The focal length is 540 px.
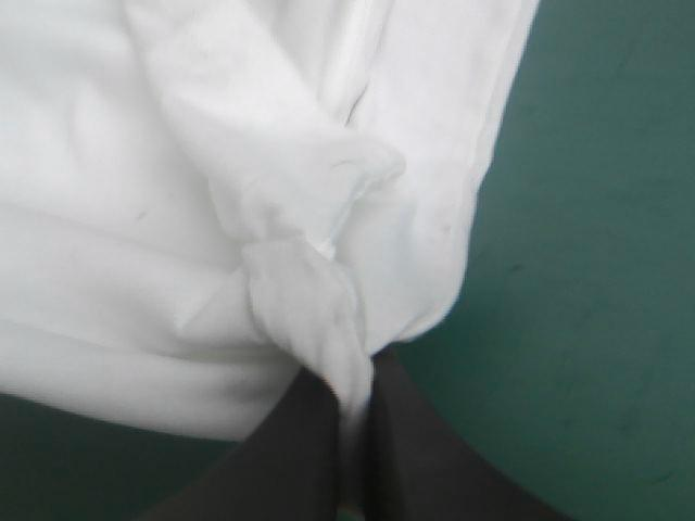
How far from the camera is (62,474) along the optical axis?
20.8cm

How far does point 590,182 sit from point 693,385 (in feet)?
0.267

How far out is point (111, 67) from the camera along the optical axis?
179mm

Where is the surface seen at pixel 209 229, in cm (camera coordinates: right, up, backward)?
(-4.5, 0.2, -17.6)

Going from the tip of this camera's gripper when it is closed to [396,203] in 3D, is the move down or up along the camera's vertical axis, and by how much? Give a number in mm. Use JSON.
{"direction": "up", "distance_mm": 43}

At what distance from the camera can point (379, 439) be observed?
8.4 centimetres

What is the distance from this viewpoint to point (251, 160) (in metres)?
0.167

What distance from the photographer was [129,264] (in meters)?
0.173

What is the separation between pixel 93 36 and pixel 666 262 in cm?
21.0

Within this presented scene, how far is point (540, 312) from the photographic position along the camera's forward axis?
0.196 meters

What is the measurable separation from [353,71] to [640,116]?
0.102 m

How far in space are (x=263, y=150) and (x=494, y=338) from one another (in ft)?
0.351

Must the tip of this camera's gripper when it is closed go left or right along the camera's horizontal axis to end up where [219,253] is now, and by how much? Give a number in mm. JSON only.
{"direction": "left", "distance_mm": 43}

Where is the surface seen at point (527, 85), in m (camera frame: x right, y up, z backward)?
(0.064, 0.053, -0.191)

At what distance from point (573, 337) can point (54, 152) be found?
0.626 ft

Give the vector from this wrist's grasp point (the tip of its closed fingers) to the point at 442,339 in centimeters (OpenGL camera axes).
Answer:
(3.4, -0.6, -7.6)

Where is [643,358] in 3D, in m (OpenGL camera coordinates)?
(0.106, -0.044, -0.194)

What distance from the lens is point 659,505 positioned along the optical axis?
196 mm

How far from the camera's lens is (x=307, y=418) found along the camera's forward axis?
0.277ft

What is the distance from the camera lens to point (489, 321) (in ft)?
0.647

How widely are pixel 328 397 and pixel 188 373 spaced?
0.090 m

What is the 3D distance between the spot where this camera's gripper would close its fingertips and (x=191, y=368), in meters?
0.067
